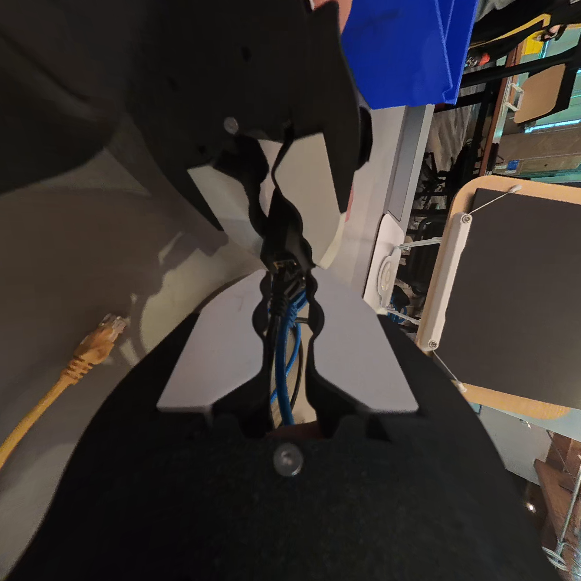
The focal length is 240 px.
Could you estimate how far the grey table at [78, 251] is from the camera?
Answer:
Estimated at 133mm.
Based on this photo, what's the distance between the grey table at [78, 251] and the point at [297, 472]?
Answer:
Roughly 155mm in a straight line.
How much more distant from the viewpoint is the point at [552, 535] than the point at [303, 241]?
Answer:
It's 4384mm deeper.
